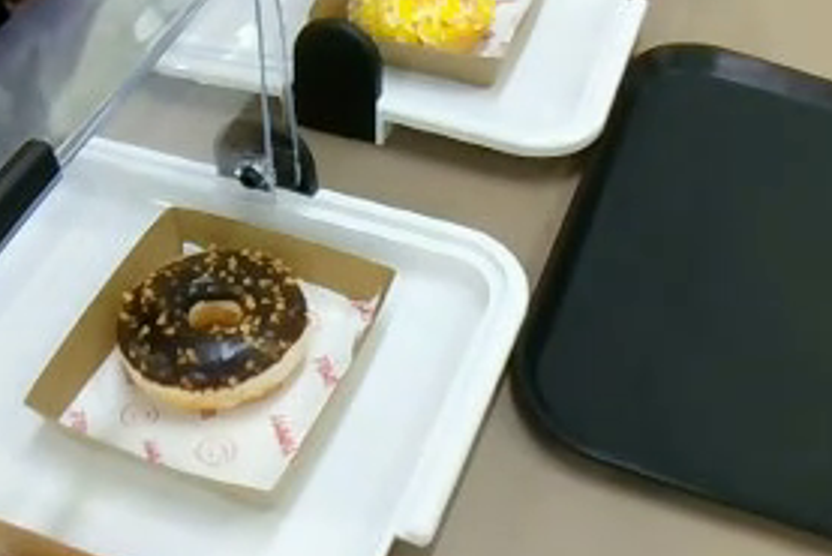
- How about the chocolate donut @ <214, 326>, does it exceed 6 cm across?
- yes
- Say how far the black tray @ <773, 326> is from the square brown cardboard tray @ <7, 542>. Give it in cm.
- About 39.5 cm apart.
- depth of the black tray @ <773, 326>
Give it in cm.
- 53.5 cm or so.
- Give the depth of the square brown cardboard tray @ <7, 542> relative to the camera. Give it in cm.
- Somewhere near 45.4 cm.
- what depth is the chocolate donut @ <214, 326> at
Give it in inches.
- Depth: 20.5 in.
